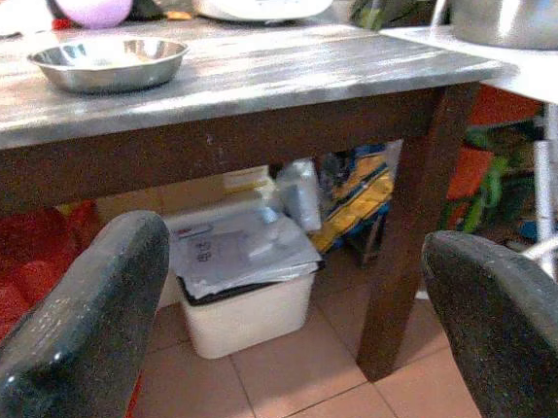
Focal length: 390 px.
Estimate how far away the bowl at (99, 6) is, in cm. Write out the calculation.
True size ≈ 12.8 cm
Opposite edges: (58, 6), (131, 6)
Size in the image = 131 - 58 = 73 px
Distance from the camera = focal length · true size / size in the image = 390 · 12.8 / 73 = 68.4 cm
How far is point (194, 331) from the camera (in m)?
0.913
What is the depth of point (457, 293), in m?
0.085
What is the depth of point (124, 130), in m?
0.355
